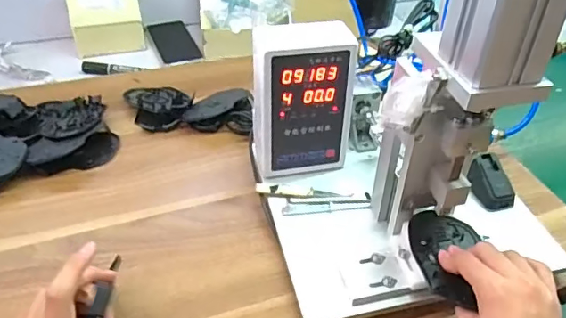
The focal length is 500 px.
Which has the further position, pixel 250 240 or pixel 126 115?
pixel 126 115

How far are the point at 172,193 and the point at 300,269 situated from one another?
8.51 inches

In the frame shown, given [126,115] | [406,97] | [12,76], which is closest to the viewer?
[406,97]

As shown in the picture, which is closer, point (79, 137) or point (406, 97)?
point (406, 97)

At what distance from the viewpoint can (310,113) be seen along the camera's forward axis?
0.581 metres

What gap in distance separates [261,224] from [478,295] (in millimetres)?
271

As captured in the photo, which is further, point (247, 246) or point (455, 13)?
point (247, 246)

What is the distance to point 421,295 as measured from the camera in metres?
0.487

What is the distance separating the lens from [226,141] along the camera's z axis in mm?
724

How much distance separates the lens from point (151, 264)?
54.8 centimetres

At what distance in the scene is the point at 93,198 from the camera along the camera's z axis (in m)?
0.627

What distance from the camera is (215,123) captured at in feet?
2.414

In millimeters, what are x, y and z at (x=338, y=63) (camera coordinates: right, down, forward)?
(61, -105, 543)

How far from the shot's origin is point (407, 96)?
16.31 inches

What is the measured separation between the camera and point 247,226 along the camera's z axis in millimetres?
600

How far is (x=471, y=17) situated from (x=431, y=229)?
0.773ft

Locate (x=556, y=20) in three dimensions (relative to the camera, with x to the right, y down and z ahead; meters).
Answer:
(0.189, -0.096, 0.333)

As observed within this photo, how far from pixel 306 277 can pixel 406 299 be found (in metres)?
0.100

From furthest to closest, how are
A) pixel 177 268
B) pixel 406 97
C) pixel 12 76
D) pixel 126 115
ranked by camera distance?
1. pixel 12 76
2. pixel 126 115
3. pixel 177 268
4. pixel 406 97

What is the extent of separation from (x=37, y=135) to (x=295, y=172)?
0.351m

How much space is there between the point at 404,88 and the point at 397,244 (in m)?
0.181

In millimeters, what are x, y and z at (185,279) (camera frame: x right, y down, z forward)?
(-103, 128, 540)

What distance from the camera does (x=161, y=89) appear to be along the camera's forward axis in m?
0.800
